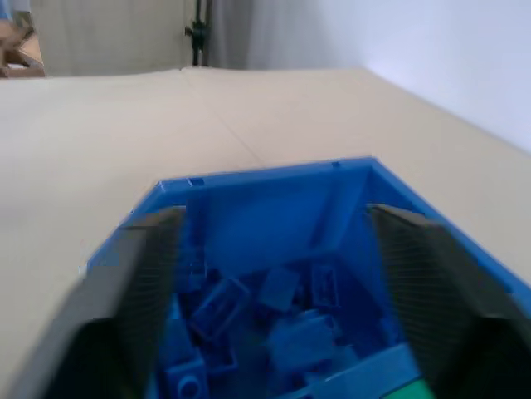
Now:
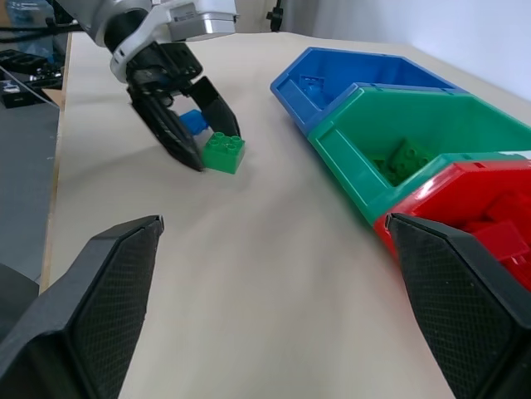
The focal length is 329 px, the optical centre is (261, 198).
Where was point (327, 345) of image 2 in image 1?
out of view
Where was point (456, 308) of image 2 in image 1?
on the gripper
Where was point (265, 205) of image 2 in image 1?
out of view
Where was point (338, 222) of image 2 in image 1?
out of view
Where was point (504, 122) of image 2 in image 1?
out of view
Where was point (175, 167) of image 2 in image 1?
out of view
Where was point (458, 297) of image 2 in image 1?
on the gripper
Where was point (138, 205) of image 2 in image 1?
out of view
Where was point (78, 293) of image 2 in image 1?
on the gripper
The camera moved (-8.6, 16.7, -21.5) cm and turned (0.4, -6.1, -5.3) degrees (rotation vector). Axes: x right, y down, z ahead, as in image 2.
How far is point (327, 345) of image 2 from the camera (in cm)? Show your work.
In image 1: out of view, so can't triangulate
Estimated depth ≈ 18.0 cm
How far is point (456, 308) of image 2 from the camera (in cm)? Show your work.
In image 1: it moves with the camera, so can't triangulate
Estimated depth ≈ 7.0 cm
